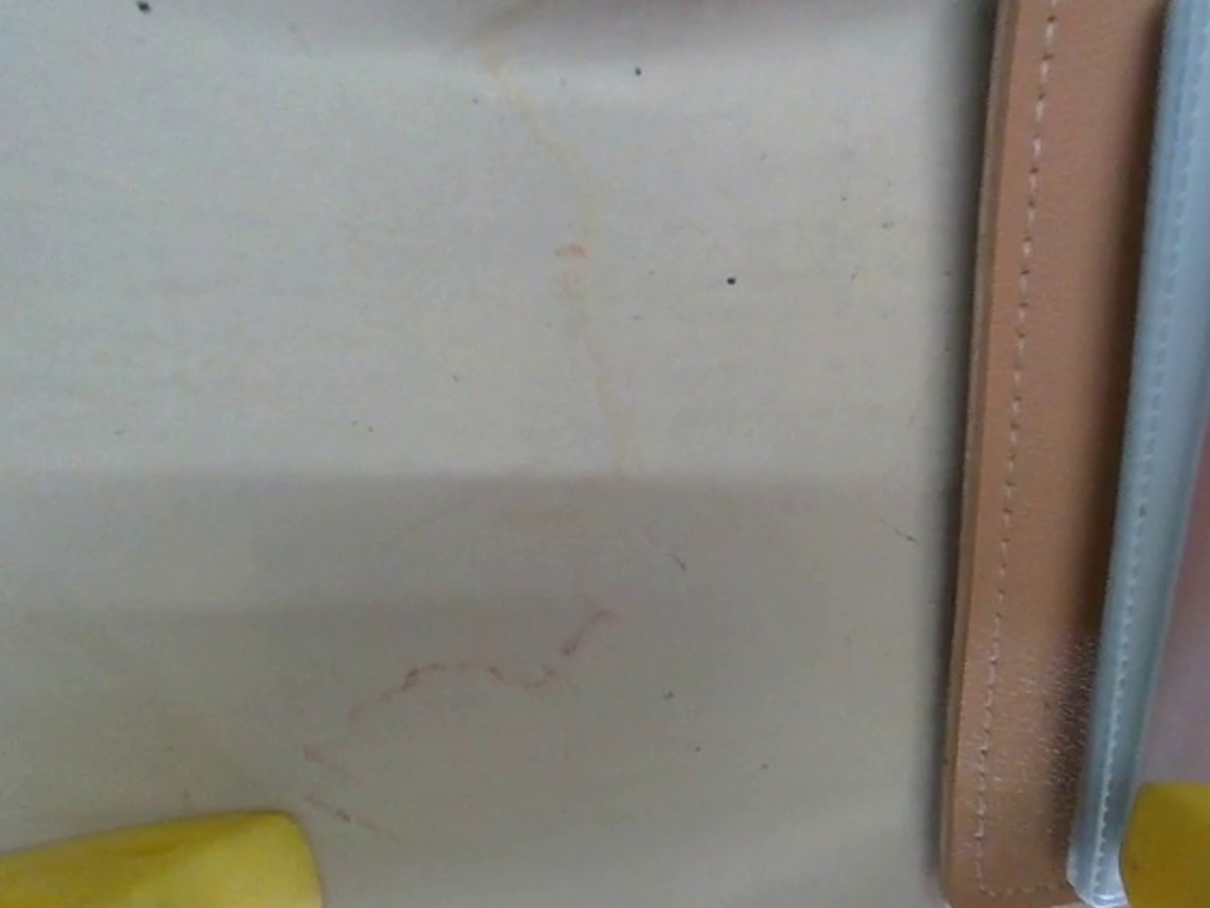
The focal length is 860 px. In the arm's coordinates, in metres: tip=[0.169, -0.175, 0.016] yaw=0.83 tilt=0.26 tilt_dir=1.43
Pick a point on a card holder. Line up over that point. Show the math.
Card holder: at (1028, 426)
Spot straight below the gripper: (688, 810)
Error right in the image ≈ 0.033 m
Error up in the image ≈ 0.044 m
Image right, in the arm's axes = (cos(yaw), sin(yaw)) = (cos(0.83), sin(0.83)) = (0.675, 0.738)
Image up, in the arm's axes = (-sin(yaw), cos(yaw)) = (-0.738, 0.675)
Move = error right × image right + error up × image up = 0.033 × (0.675, 0.738) + 0.044 × (-0.738, 0.675) = (-0.010, 0.054) m
New position = tip + move = (0.169, -0.175) + (-0.010, 0.054) = (0.159, -0.121) m
Length of the move = √((-0.010)² + 0.054²) = 0.055 m
Already lined up (within 0.02 m)? 0.055 ≥ 0.02, so no
